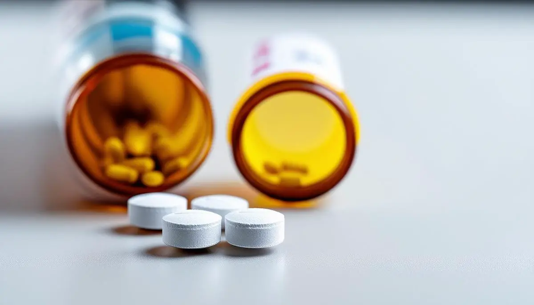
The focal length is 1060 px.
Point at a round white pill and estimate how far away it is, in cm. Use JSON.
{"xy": [154, 208], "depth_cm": 22.0}
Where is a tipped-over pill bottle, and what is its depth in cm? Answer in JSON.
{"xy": [293, 120], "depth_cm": 26.4}
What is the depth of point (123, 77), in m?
0.271
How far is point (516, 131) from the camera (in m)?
0.298
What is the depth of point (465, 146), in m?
0.284
